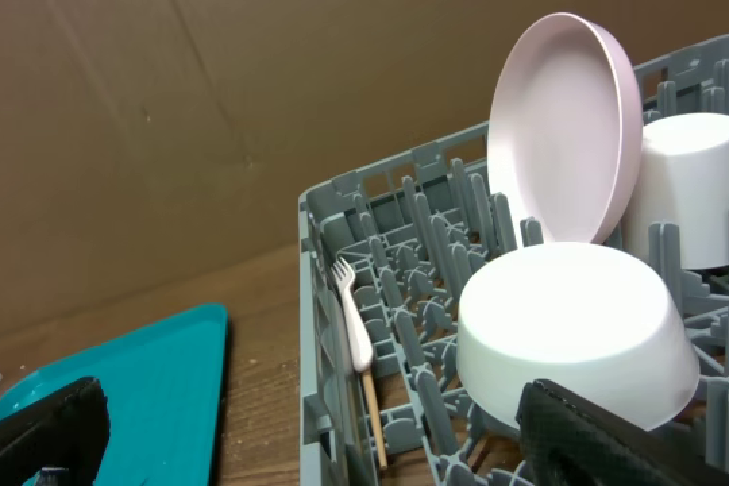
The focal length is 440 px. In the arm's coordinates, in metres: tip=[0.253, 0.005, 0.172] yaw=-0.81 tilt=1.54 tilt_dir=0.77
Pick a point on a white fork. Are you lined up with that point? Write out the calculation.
White fork: pixel (350, 317)
Where the gripper would land if lowered straight down: below the picture
Offset right in the picture: about -0.024 m
Offset up in the picture: about 0.234 m
Picture right, in the arm's axes = (cos(yaw), sin(yaw)) = (cos(-0.81), sin(-0.81)) = (0.689, -0.724)
Picture up, in the arm's axes = (-sin(yaw), cos(yaw)) = (0.724, 0.689)
Move = offset right * picture right + offset up * picture up = -0.024 * (0.689, -0.724) + 0.234 * (0.724, 0.689) = (0.153, 0.179) m
Goal = tip + move = (0.253, 0.005) + (0.153, 0.179) = (0.406, 0.184) m
Distance to move = sqrt(0.153^2 + 0.179^2) = 0.235 m
Lined up (within 0.02 m)? 0.235 >= 0.02, so no
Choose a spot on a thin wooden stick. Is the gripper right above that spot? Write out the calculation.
Thin wooden stick: pixel (374, 417)
Where the gripper would land if lowered straight down: below the picture
Offset right in the picture: about -0.020 m
Offset up in the picture: about 0.140 m
Picture right, in the arm's axes = (cos(yaw), sin(yaw)) = (cos(-0.81), sin(-0.81)) = (0.689, -0.724)
Picture up, in the arm's axes = (-sin(yaw), cos(yaw)) = (0.724, 0.689)
Move = offset right * picture right + offset up * picture up = -0.020 * (0.689, -0.724) + 0.140 * (0.724, 0.689) = (0.088, 0.111) m
Goal = tip + move = (0.253, 0.005) + (0.088, 0.111) = (0.341, 0.116) m
Distance to move = sqrt(0.088^2 + 0.111^2) = 0.142 m
Lined up (within 0.02 m)? 0.142 >= 0.02, so no
